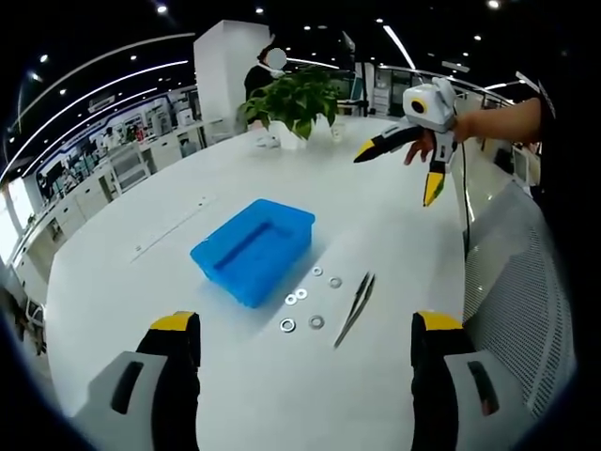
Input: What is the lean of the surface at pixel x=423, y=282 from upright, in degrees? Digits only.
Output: 90
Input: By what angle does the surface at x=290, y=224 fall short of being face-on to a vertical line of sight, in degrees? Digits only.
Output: 84
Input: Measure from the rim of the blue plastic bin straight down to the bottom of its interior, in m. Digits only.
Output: 0.05
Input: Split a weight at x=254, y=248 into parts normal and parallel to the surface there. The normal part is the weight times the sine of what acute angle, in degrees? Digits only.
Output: 89
